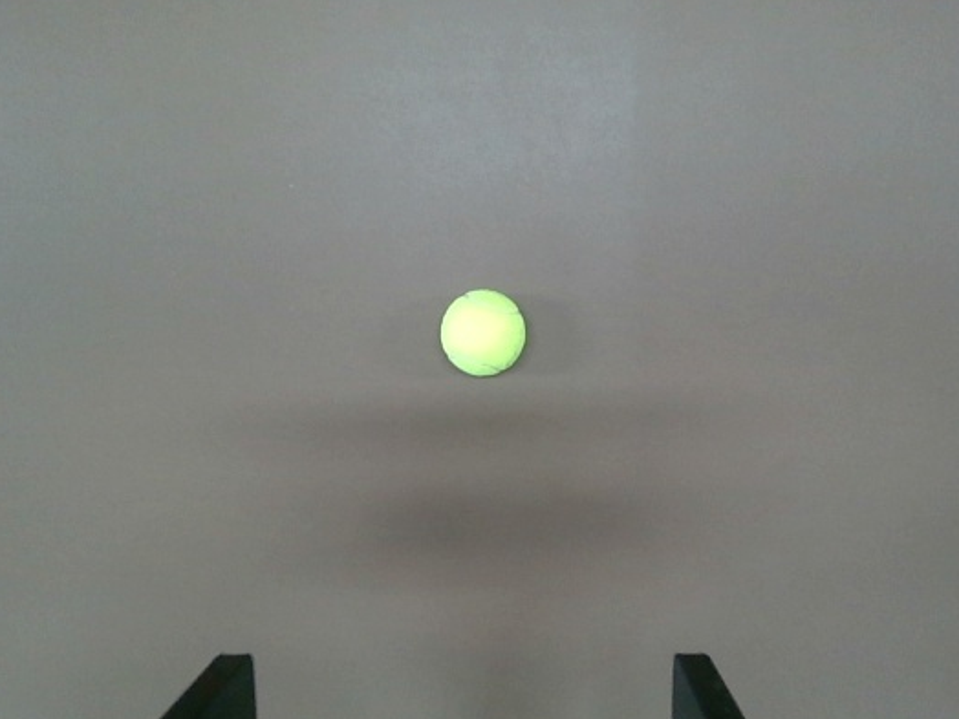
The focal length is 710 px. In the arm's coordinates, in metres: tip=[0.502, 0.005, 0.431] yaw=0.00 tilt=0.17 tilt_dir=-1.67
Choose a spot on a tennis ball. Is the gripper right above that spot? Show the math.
Tennis ball: at (482, 326)
Where the gripper would land: (504, 352)
Error right in the image ≈ -0.016 m
Error up in the image ≈ 0.021 m
Image right, in the arm's axes = (cos(yaw), sin(yaw)) = (cos(0.00), sin(0.00)) = (1.000, 0.000)
Image up, in the arm's axes = (-sin(yaw), cos(yaw)) = (0.000, 1.000)
Move = error right × image right + error up × image up = -0.016 × (1.000, 0.000) + 0.021 × (0.000, 1.000) = (-0.016, 0.021) m
Target = tip + move = (0.502, 0.005) + (-0.016, 0.021) = (0.486, 0.026) m
Distance to move = √((-0.016)² + 0.021²) = 0.026 m
Lined up (within 0.02 m)? 0.026 ≥ 0.02, so no
